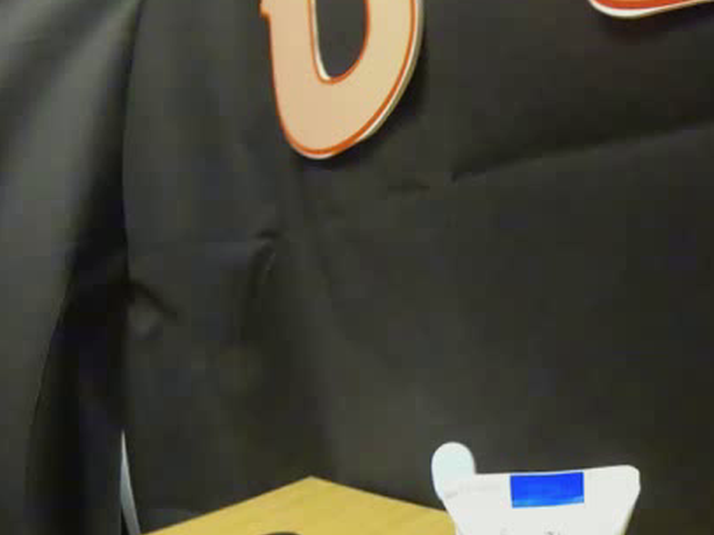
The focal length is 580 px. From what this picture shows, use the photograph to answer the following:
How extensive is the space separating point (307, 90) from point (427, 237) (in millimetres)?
241

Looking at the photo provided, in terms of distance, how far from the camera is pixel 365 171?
0.480 m

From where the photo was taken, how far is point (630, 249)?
0.286 metres

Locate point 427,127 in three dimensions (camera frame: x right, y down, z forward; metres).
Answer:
(0.047, -0.120, 0.411)

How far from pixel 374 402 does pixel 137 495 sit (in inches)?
24.48

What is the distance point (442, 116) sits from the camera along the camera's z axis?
39.6 cm

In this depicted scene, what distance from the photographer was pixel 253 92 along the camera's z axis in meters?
0.656

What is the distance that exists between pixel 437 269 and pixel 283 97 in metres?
0.311

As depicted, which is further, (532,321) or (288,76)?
(288,76)

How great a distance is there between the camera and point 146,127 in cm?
79.2

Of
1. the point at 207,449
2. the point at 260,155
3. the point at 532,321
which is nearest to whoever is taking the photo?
the point at 532,321

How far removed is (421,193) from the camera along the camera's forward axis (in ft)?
1.396

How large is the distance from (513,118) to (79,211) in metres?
0.677

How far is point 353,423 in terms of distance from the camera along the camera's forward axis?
55.0 cm

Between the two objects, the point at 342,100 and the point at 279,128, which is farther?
the point at 279,128

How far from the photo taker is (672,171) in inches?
10.23

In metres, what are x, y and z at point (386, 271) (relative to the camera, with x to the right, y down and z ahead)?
(0.025, 0.003, 0.471)

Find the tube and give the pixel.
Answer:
[546,528]
